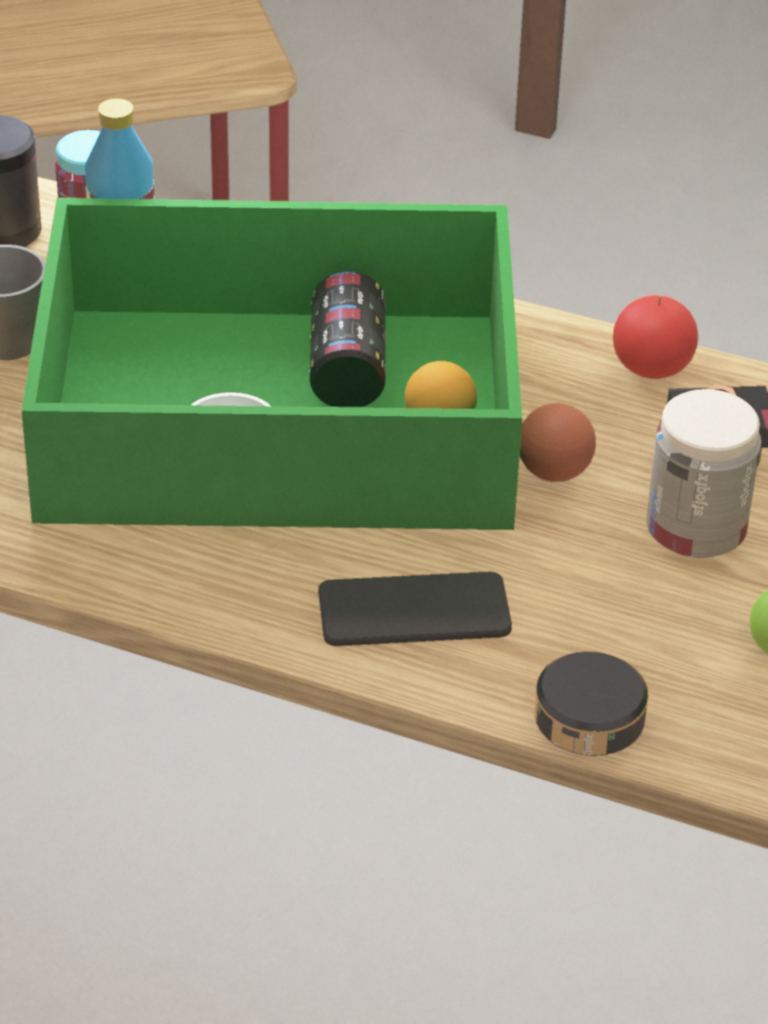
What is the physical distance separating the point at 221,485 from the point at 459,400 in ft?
0.742

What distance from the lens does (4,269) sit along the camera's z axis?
228.7 cm

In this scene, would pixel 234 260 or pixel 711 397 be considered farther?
pixel 234 260

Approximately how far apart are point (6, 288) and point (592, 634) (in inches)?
25.38

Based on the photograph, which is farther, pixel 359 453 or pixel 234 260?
pixel 234 260

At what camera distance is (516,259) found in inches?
156.55

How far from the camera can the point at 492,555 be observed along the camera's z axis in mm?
2098

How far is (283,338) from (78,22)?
1433 millimetres

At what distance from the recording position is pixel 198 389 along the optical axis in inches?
88.55

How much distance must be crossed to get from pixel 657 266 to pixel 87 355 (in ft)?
6.035

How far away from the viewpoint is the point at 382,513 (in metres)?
2.109

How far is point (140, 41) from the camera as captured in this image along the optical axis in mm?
3559

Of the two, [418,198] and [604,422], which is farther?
[418,198]

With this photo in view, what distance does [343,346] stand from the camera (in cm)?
219.3

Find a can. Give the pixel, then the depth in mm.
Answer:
(591, 703), 1923 mm

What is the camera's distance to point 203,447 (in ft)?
6.765

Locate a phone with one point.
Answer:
(414,608)

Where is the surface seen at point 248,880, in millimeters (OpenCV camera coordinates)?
(-160, 435, 3016)

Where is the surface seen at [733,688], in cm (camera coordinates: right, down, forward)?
(27.2, 13.7, 198.7)
